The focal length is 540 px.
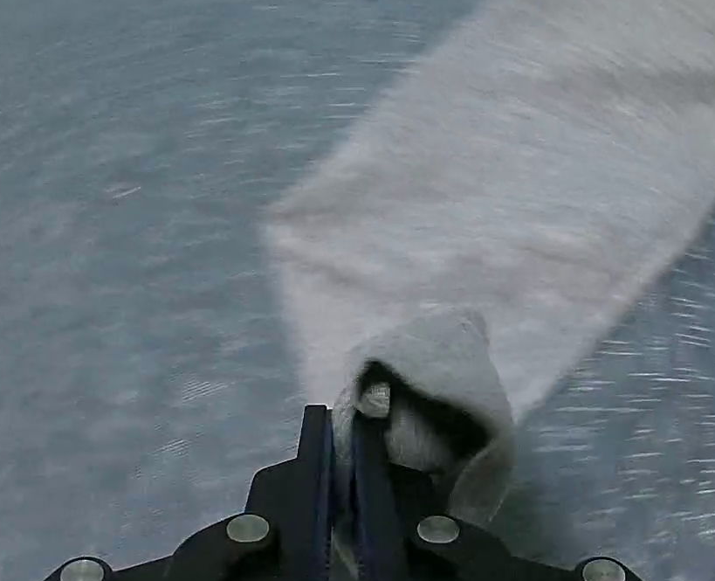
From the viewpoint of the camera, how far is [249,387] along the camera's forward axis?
0.621ft

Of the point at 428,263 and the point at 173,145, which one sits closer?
the point at 428,263

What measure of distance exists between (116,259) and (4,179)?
0.10 metres

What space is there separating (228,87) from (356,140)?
0.08 meters

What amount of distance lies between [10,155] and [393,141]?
0.21 metres

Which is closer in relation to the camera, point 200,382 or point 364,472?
point 364,472

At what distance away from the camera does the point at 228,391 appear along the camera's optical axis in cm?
18.9

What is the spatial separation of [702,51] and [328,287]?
21.9 cm

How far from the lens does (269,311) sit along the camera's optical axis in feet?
0.65

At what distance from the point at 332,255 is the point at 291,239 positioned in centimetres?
1.8

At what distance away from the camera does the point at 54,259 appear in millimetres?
216

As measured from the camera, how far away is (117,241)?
217mm

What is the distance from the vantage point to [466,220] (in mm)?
197

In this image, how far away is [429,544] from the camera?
77 mm

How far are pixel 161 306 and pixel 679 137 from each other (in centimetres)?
23.4

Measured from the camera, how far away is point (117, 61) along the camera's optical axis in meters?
0.27

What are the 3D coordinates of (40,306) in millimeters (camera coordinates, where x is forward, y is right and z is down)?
(207, -138, 7)

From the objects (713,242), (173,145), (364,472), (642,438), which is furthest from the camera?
(173,145)

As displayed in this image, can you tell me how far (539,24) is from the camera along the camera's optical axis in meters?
0.23

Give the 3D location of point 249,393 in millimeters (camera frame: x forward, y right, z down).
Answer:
(188, -39, 37)

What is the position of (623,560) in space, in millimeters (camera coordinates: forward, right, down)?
(156, 94, 95)

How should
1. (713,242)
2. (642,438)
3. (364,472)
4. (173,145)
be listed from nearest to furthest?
(364,472), (642,438), (713,242), (173,145)
